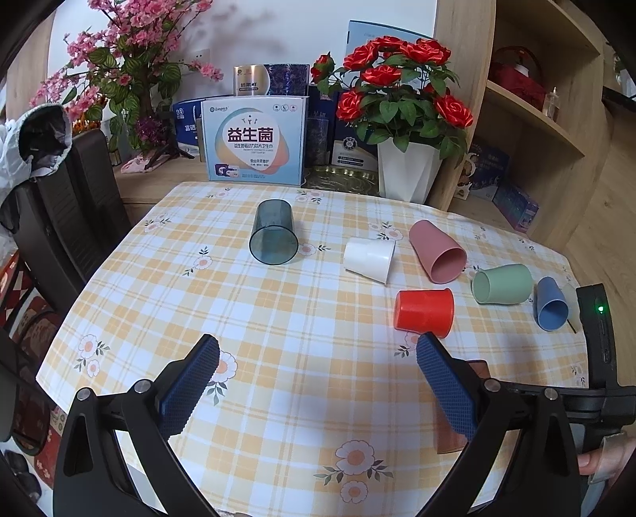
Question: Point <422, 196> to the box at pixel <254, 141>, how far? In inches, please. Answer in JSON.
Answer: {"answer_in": 16.8}

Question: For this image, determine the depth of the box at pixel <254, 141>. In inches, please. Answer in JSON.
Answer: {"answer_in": 21.2}

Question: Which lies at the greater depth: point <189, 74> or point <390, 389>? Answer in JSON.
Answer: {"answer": "point <189, 74>"}

